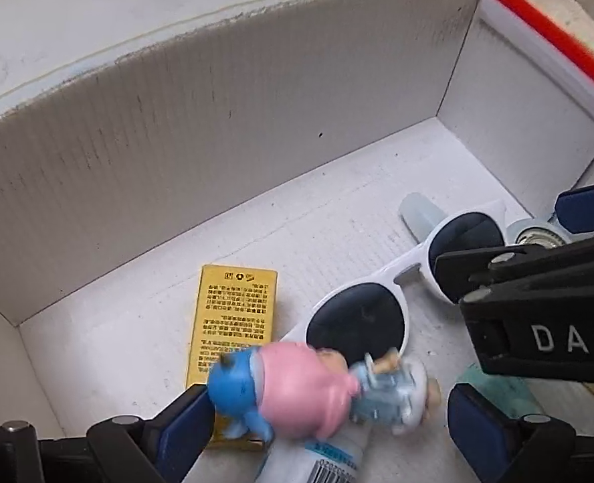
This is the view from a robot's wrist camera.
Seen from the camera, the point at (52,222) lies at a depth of 0.183 meters.
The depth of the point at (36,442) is 0.083 meters.
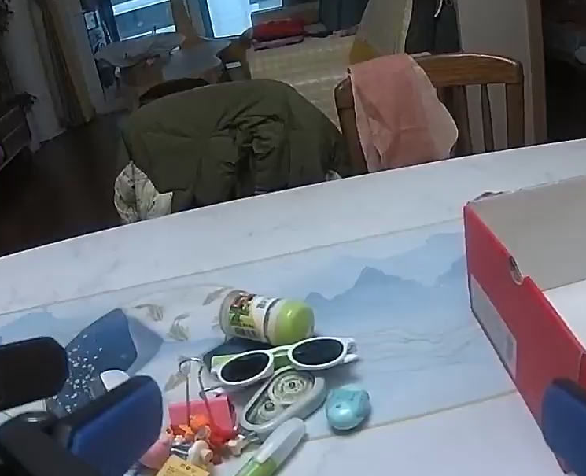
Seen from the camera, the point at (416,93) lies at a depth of 1.308 meters.
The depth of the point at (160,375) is 0.529 meters.
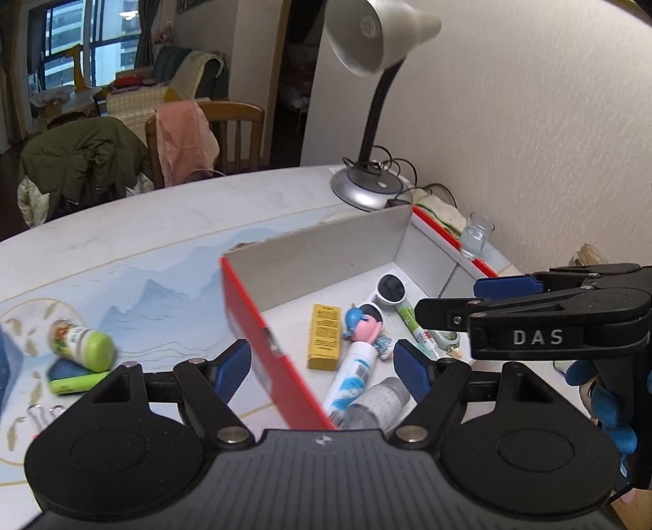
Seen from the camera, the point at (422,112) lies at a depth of 0.693 meters.
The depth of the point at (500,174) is 0.579 meters.
